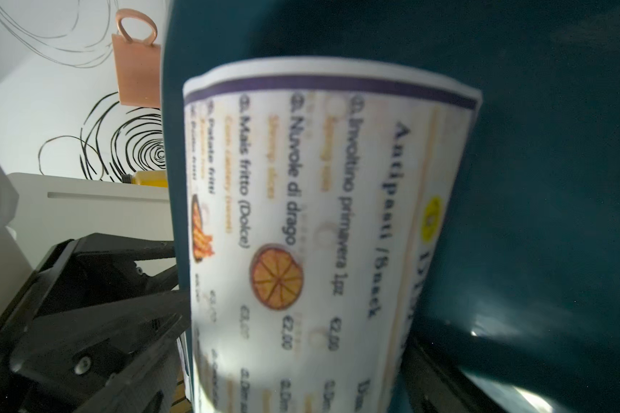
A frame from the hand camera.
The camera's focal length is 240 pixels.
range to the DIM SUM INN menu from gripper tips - 77 millimeters.
